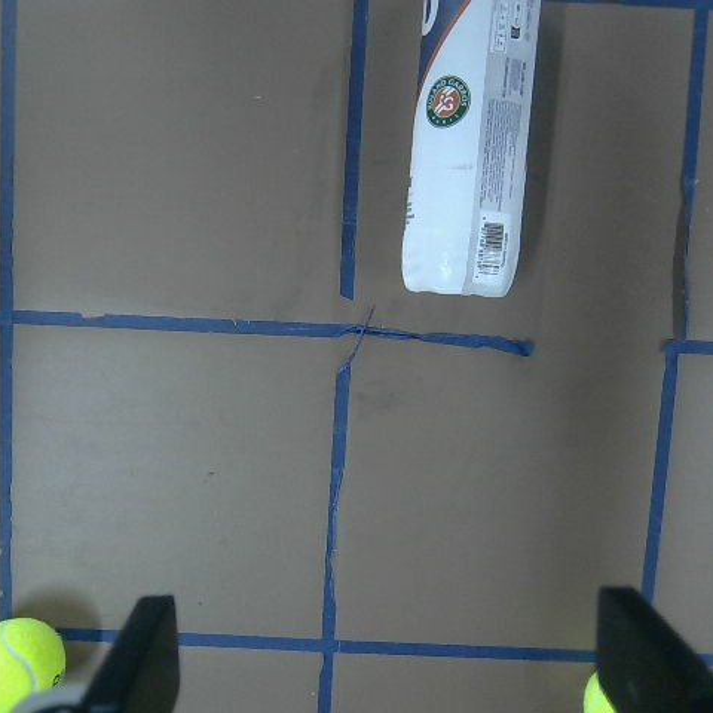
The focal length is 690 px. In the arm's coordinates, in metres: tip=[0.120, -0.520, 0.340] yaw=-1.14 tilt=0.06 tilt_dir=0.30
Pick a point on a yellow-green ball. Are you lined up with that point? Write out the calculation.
Yellow-green ball: pixel (17, 660)
Going straight down, the gripper lands at: (348, 419)
Offset right in the picture: about -0.229 m
Offset up in the picture: about -0.152 m
Picture right, in the arm's axes = (cos(yaw), sin(yaw)) = (cos(-1.14), sin(-1.14)) = (0.418, -0.909)
Picture up, in the arm's axes = (-sin(yaw), cos(yaw)) = (0.909, 0.418)
Move = offset right * picture right + offset up * picture up = -0.229 * (0.418, -0.909) + (-0.152) * (0.909, 0.418) = (-0.234, 0.145) m
Goal = tip + move = (0.120, -0.520) + (-0.234, 0.145) = (-0.114, -0.375) m
Length of the move = sqrt((-0.234)^2 + 0.145^2) = 0.275 m
Lined up (within 0.02 m)? 0.275 >= 0.02, so no
